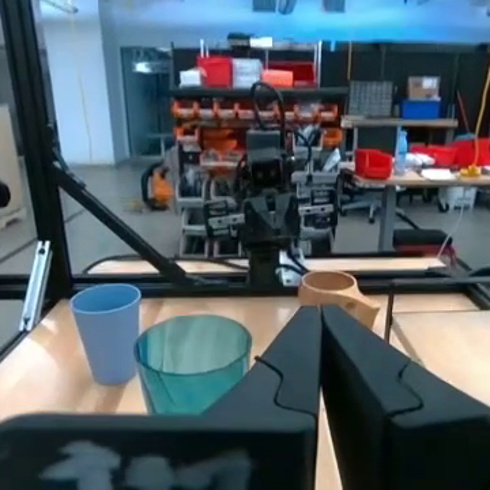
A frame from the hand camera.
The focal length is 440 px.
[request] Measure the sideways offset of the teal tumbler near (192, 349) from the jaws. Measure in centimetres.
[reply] 8.1 centimetres to the left
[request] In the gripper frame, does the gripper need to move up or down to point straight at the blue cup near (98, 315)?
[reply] down
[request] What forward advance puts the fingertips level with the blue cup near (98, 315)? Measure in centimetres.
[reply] 33.9 centimetres
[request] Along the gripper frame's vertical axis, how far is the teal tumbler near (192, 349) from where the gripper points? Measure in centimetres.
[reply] 15.9 centimetres down
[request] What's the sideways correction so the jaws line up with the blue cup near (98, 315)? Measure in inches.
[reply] 8.2 inches to the left
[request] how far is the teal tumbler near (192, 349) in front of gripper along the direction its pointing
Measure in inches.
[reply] 8.9 inches
